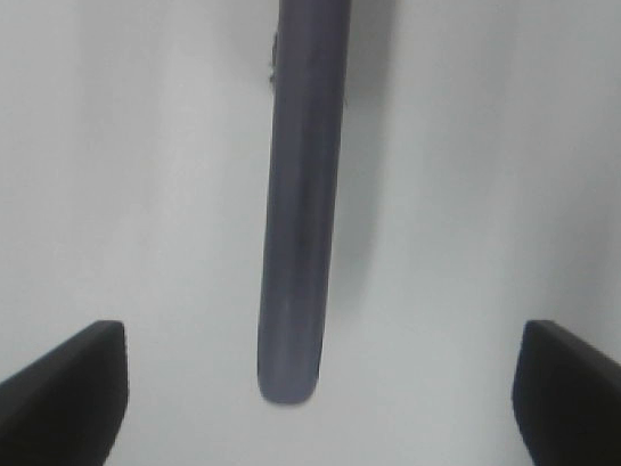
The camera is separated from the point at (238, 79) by 325 millimeters.
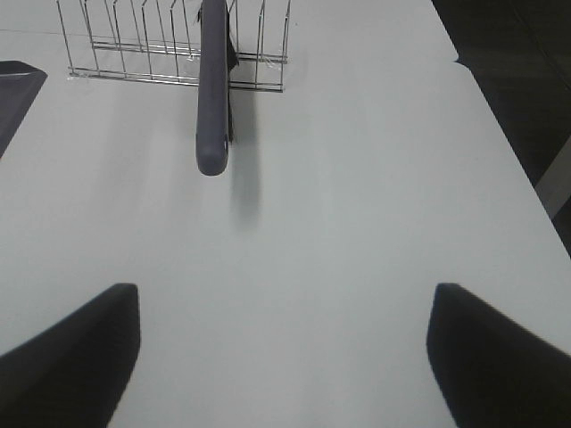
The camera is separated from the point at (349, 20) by 799 millimeters.
